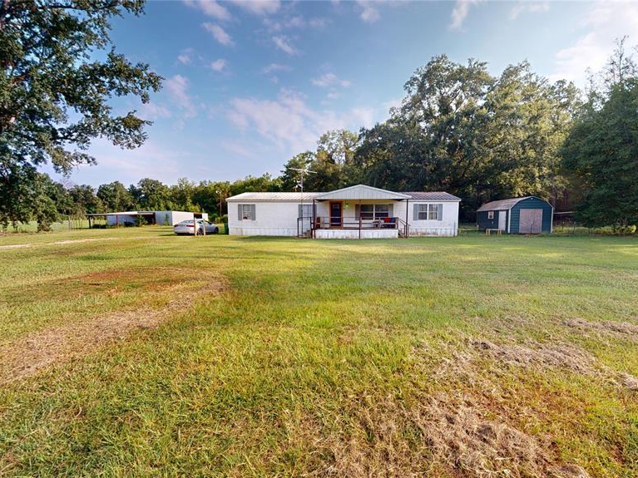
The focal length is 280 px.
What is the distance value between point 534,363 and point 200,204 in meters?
50.7

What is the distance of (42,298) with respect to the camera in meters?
4.64

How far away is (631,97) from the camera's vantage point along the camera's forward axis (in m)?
14.6

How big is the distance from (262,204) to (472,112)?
19.0 meters

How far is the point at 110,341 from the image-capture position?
3120 mm

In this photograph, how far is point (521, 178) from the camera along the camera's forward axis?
2230cm

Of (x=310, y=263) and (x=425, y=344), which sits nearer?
(x=425, y=344)

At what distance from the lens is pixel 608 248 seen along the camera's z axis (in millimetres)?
9409

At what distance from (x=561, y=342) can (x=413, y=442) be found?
85.3 inches

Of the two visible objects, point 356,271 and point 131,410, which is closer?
point 131,410

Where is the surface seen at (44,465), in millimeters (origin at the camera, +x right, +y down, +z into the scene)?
(-1418, 1189, 1612)

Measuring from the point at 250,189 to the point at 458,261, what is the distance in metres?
37.1

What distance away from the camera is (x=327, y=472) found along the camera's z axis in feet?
4.77

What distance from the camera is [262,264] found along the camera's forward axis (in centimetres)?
709

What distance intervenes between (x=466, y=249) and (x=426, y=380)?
8739 mm

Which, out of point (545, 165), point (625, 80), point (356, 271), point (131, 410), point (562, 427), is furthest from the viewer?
point (545, 165)

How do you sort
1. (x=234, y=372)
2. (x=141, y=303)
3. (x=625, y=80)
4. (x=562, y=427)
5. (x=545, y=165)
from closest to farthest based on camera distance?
1. (x=562, y=427)
2. (x=234, y=372)
3. (x=141, y=303)
4. (x=625, y=80)
5. (x=545, y=165)

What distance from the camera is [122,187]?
5806 cm

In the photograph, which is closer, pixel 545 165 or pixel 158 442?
pixel 158 442

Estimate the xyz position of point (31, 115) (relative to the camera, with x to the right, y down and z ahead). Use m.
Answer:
(-17.50, -7.62, 19.02)

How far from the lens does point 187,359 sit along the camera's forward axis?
2.65 meters

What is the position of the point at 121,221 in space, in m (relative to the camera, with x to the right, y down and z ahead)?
(-24.58, -2.25, 37.92)

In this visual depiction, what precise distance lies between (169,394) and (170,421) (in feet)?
1.03
